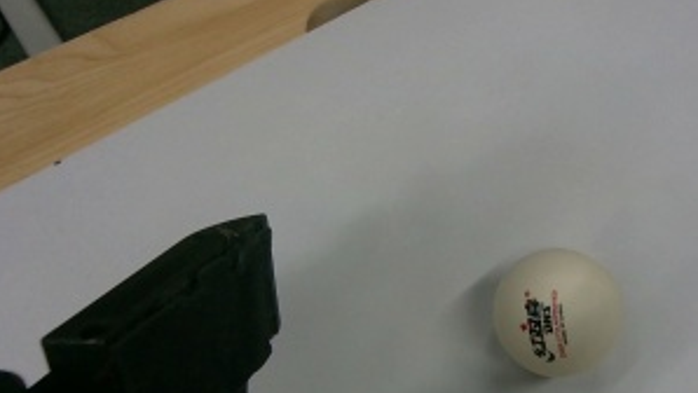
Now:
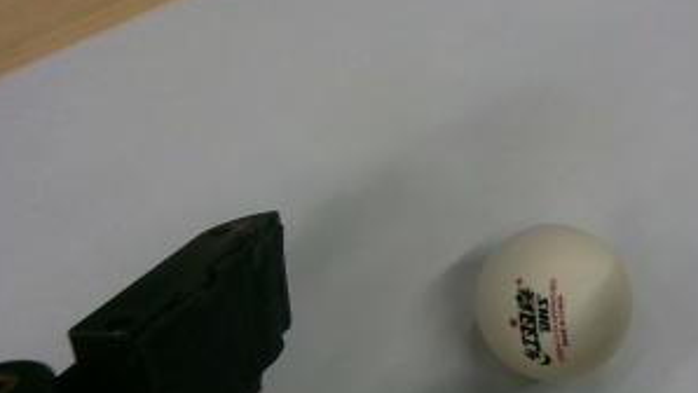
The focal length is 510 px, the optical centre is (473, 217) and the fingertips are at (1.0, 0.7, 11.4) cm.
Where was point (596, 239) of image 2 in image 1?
[592, 259]
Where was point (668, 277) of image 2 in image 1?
[660, 290]
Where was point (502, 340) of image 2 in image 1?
[515, 342]
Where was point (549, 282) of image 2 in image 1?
[551, 293]
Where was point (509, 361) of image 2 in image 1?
[521, 360]
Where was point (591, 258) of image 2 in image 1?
[587, 274]
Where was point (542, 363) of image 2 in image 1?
[547, 360]
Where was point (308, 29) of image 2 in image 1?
[345, 89]
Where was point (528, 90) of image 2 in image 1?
[537, 133]
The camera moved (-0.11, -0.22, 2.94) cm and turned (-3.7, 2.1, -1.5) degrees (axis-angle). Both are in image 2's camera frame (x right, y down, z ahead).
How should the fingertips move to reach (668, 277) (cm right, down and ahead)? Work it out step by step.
Match in image 1: (660, 290)
Lens distortion: small
With the camera's turn undone = (660, 290) rotated by (3.7, -2.1, 1.5) degrees = (636, 260)
Parallax in x = 636 - 668 = -32 px
Pixels from centre = 636 - 473 = 163 px
Depth = (focal length * move right - pixels from centre * move ahead) / parallax = (510 * (-0.11) - 163 * 2.94) / (-32) = (-56.1 - 479.22) / (-32) = -535.32 / (-32) = 16.7 cm
Right of the camera = (x - centre x) * depth / focal length = (668 - 473) * 16.7 / 510 = 6.4 cm
Down from the camera = (y - centre y) * depth / focal length = (277 - 217) * 16.7 / 510 = 2.0 cm
Offset = (right, down, depth) - fingertips = (6.4, 2.0, 16.7) - (1.0, 0.7, 11.4) = (5.4, 1.3, 5.3) cm
Between the fingers? no
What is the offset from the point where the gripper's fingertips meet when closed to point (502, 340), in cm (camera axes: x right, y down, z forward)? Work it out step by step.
Match in image 1: (515, 342)
Lens distortion: small
With the camera's turn undone = (515, 342) rotated by (3.7, -2.1, 1.5) degrees = (493, 308)
Parallax in y = 308 - 340 = -32 px
Pixels from centre = 308 - 217 = 91 px
Depth = (focal length * move down - pixels from centre * move ahead) / parallax = (510 * (-0.22) - 91 * 2.94) / (-32) = (-112.2 - 267.54) / (-32) = -379.74 / (-32) = 11.9 cm
Right of the camera = (x - centre x) * depth / focal length = (502 - 473) * 11.9 / 510 = 0.7 cm
Down from the camera = (y - centre y) * depth / focal length = (340 - 217) * 11.9 / 510 = 2.9 cm
Offset = (right, down, depth) - fingertips = (0.7, 2.9, 11.9) - (1.0, 0.7, 11.4) = (-0.3, 2.2, 0.5) cm
Between the fingers? no
